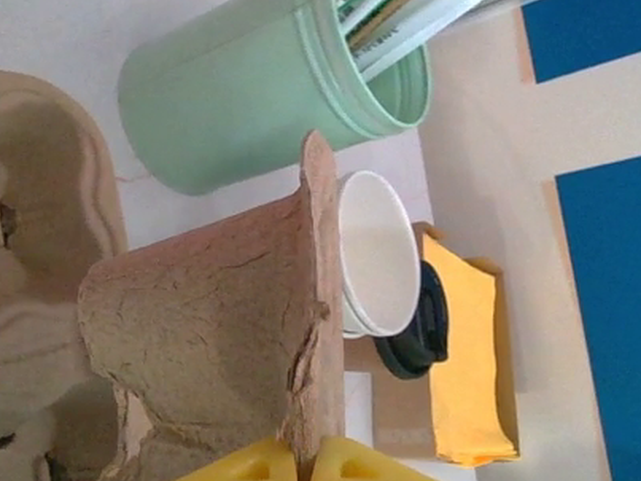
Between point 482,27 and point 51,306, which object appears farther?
point 482,27

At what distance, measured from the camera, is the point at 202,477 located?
78 millimetres

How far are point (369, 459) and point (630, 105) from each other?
71.3 cm

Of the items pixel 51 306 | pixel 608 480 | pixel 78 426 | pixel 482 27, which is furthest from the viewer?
pixel 482 27

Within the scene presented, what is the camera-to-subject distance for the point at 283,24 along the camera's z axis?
304 mm

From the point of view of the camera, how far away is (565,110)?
726 millimetres

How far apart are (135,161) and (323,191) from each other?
300mm

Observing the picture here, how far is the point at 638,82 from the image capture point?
686 mm

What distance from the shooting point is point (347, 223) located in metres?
0.31

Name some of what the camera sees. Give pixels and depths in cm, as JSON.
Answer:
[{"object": "pulp cup carrier", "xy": [209, 338], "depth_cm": 12.2}, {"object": "takeout cup", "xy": [369, 247], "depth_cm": 32.7}]

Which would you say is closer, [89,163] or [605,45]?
[89,163]

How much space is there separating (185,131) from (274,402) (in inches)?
10.60

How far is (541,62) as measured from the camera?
74.1cm

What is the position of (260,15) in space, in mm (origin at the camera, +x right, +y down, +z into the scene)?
(-31, -114, 316)

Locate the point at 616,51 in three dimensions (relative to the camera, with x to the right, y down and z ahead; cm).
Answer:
(32.6, -20.8, 69.8)

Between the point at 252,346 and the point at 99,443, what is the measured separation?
0.553 ft

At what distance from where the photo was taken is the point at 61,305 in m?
0.24

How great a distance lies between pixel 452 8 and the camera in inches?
13.78
